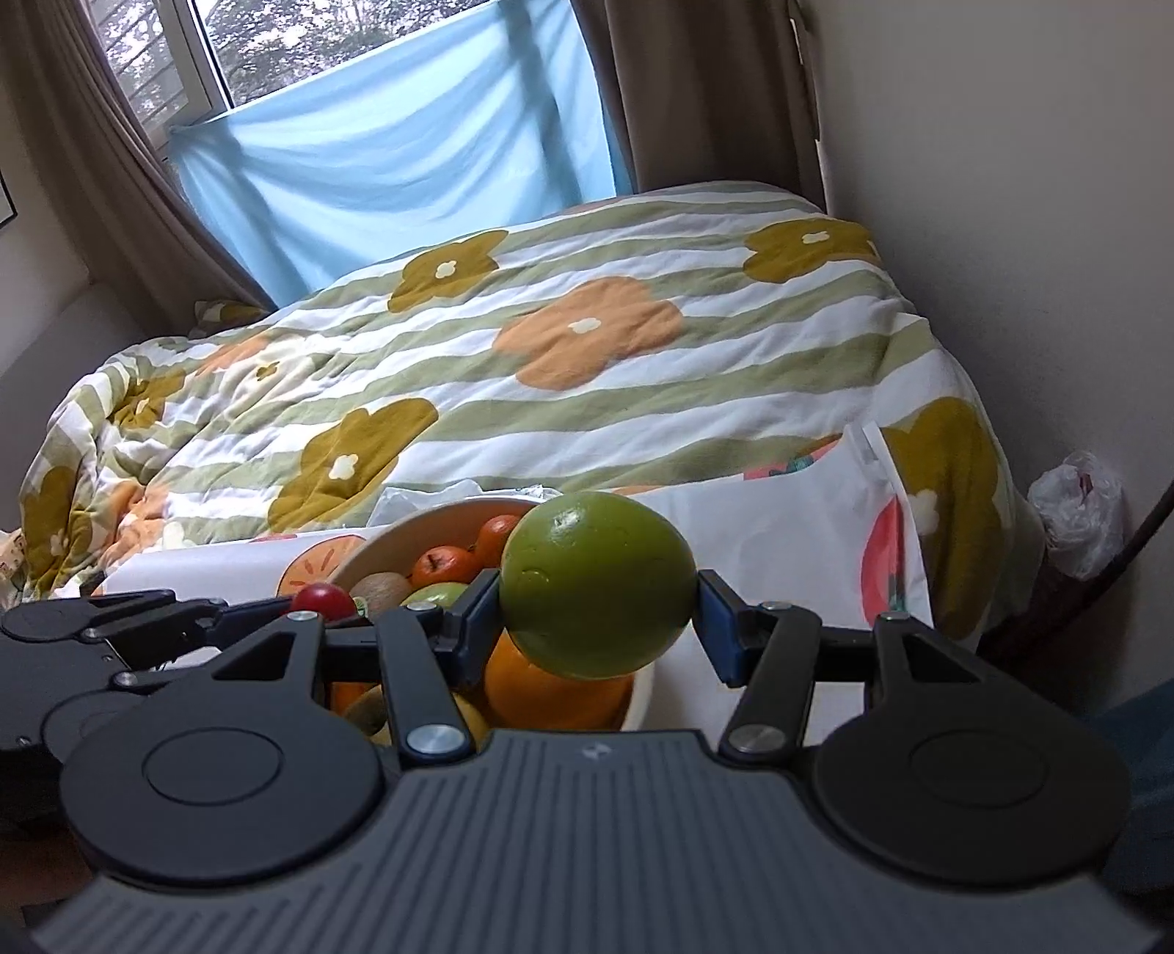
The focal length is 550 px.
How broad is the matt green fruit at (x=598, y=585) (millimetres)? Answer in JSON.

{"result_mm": 46}

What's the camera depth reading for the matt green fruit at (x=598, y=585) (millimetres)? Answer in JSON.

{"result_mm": 117}

